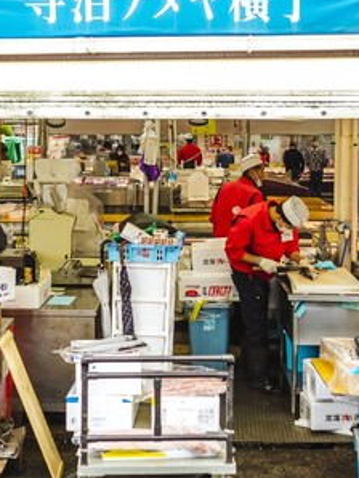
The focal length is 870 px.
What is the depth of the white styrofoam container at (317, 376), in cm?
640.2
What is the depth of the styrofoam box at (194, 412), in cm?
534.4
